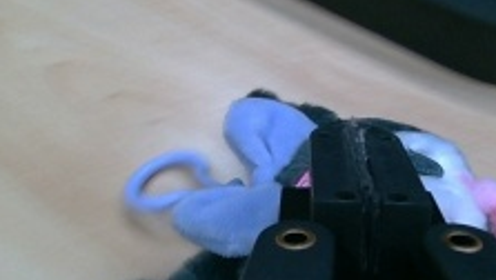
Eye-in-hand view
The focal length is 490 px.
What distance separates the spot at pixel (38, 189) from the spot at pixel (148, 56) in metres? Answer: 0.068
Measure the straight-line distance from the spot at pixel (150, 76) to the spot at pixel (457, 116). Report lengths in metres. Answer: 0.122
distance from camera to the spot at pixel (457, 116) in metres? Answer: 0.180
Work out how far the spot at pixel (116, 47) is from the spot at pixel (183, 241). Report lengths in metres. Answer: 0.095
